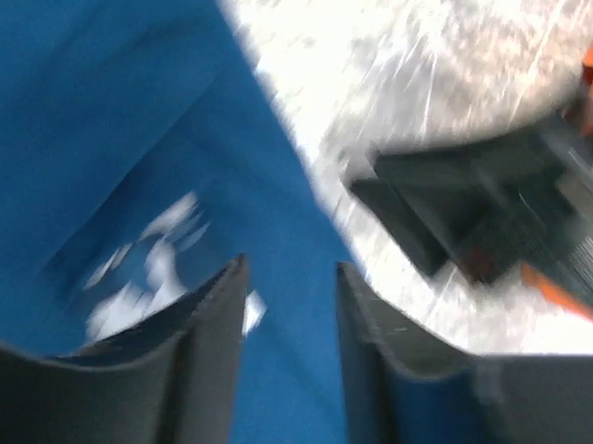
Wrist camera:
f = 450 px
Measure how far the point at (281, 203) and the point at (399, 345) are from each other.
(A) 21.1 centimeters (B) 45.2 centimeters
A
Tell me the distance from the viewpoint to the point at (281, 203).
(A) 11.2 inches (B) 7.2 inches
A
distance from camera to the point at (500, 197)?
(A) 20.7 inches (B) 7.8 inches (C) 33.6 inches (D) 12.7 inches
B
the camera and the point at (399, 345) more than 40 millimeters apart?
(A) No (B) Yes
B
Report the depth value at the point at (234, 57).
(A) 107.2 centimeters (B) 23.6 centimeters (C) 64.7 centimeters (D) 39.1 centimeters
B
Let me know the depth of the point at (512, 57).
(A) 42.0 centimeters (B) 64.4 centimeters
A
